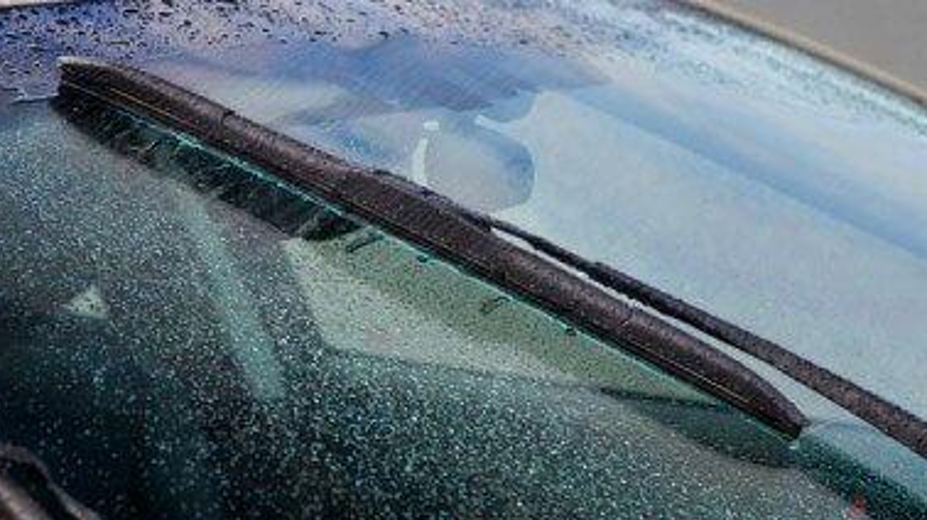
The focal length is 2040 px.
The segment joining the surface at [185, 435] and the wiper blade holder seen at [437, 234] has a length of 23.9 cm.
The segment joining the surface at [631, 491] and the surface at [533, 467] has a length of 5.0 cm.
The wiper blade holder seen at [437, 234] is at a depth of 114.1 cm.
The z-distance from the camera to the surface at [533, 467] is 99.7 cm.
